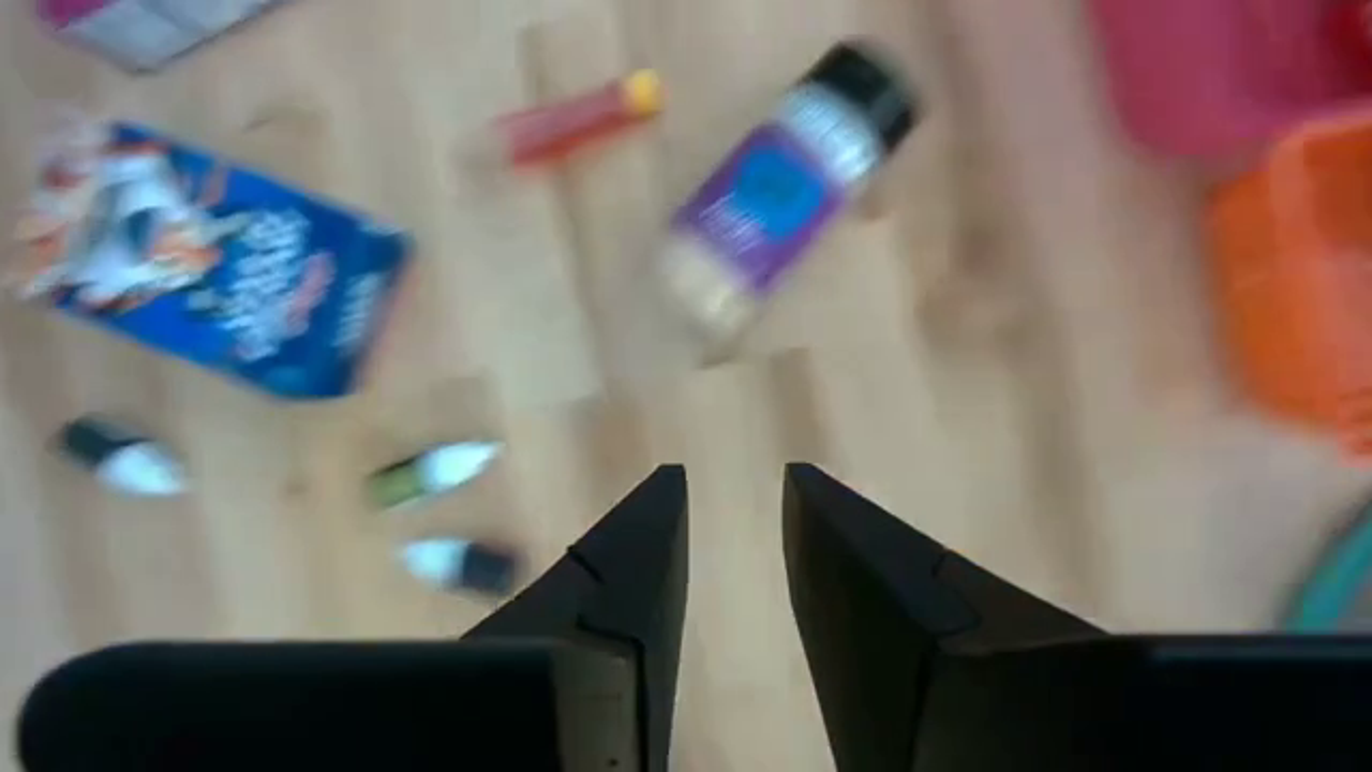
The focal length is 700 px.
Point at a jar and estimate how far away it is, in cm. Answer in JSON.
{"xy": [783, 189], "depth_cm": 23.9}
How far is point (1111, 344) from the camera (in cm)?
28.2
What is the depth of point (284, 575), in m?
0.295
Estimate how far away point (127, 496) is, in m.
0.296
